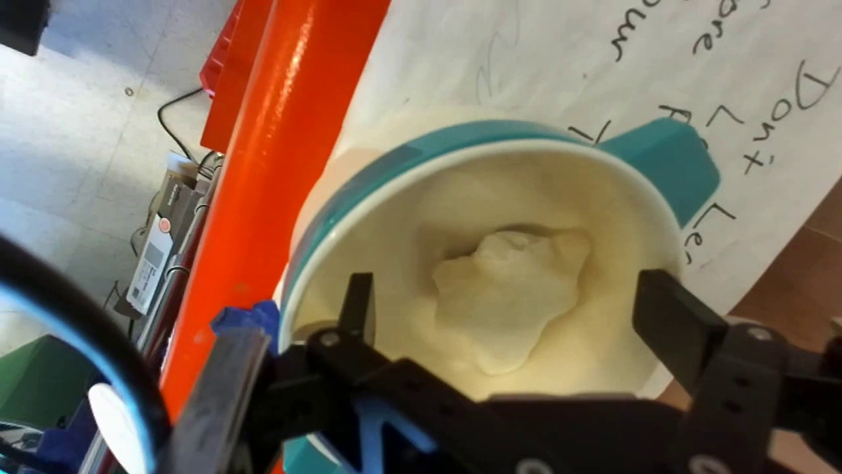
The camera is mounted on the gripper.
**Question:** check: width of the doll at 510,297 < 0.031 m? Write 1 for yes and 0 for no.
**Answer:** 0

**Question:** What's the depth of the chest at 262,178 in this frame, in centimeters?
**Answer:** 17.6

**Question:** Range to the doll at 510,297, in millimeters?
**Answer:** 186

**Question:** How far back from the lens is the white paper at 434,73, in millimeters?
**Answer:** 162

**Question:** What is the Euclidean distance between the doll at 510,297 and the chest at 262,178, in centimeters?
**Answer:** 10.3

